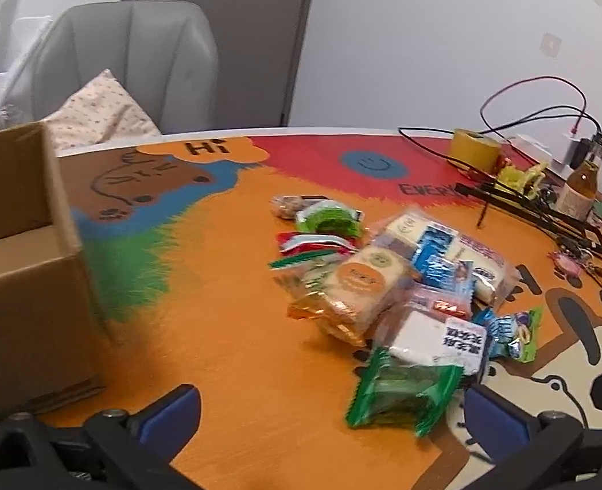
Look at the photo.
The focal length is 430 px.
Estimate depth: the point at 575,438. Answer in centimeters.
That's 7.1 cm.
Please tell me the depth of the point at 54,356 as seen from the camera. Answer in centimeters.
It's 18.4 cm away.
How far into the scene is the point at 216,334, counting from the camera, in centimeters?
The camera is 28.1 cm from the point at 216,334.
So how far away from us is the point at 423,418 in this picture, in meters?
Estimated at 0.224 m.
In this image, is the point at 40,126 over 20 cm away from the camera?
Yep
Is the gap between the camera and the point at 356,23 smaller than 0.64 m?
Nope
